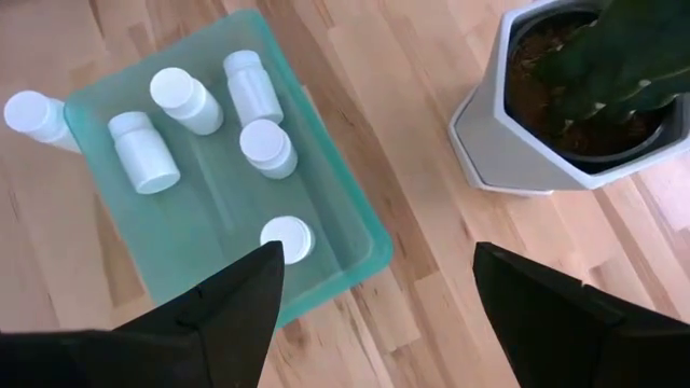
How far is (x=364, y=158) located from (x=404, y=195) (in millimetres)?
55

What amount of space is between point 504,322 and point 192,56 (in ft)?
1.125

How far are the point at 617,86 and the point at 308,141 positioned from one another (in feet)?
0.829

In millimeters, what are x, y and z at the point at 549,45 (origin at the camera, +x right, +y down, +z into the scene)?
(140, -105, 246)

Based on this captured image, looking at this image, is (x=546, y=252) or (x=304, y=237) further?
(x=546, y=252)

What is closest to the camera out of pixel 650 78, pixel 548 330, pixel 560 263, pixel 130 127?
pixel 548 330

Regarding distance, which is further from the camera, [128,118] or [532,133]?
[128,118]

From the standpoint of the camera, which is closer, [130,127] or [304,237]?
[304,237]

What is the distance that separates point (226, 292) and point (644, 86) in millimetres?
215

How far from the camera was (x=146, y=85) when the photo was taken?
32.4cm

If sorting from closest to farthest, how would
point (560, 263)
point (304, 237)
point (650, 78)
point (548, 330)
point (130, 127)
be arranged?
point (548, 330) → point (650, 78) → point (304, 237) → point (130, 127) → point (560, 263)

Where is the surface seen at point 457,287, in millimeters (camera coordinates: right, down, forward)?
(103, 91, 342)

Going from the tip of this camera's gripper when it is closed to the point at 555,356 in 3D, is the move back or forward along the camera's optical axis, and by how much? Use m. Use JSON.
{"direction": "back", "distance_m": 0.038}

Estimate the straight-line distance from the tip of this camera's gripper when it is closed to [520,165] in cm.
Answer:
18.5

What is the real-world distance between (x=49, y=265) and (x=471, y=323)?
16.26 inches

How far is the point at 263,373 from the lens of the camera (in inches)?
12.84

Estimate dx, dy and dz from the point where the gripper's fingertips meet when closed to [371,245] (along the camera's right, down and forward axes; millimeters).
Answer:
(9, 31, 236)

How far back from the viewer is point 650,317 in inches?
2.45

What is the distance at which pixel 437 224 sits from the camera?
34.9cm

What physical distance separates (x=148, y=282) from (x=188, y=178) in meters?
0.107

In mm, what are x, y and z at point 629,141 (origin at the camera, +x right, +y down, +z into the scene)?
(185, -35, 232)

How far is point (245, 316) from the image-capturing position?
76 millimetres

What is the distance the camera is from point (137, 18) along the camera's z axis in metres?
0.372

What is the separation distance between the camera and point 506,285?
0.088 metres

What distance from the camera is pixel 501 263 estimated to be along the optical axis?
9.0 centimetres

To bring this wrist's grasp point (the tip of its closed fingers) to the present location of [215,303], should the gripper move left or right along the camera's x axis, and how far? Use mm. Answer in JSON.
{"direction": "left", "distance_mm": 37}

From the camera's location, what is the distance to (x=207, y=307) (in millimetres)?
65
